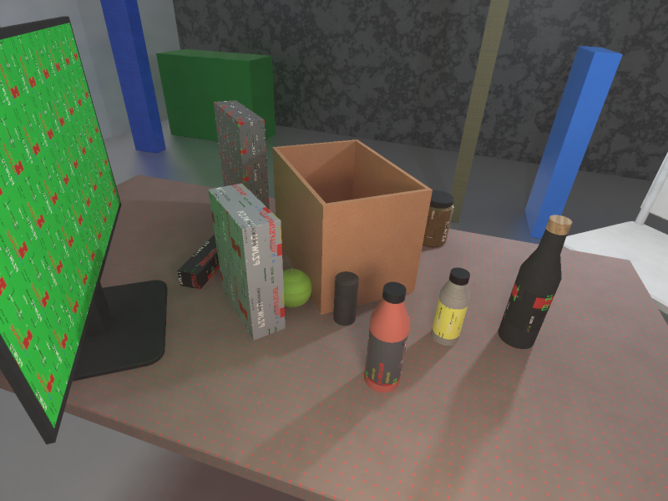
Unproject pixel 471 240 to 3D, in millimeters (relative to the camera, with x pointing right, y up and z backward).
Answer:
(339, 26, -973)

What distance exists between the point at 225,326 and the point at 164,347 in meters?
0.102

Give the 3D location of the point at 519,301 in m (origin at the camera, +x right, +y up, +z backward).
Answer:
(0.297, -0.081, -0.630)

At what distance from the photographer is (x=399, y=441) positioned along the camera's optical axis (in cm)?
51.8

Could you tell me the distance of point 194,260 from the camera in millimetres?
789

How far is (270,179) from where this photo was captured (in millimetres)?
2880

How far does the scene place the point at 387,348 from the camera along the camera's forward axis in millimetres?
533

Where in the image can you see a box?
(242, 148)

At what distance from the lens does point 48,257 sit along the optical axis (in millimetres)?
447

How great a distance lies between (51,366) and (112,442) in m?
0.928

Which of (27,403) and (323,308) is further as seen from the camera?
(323,308)

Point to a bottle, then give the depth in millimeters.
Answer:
[451,308], 625 millimeters

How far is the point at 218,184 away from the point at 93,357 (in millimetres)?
2283

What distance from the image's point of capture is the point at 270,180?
2853 mm

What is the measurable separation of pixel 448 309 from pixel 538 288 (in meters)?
0.136

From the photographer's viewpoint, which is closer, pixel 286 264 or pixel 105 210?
pixel 105 210

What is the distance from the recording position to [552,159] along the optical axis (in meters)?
2.135

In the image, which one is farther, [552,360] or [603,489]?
[552,360]

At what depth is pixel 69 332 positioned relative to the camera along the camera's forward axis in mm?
475
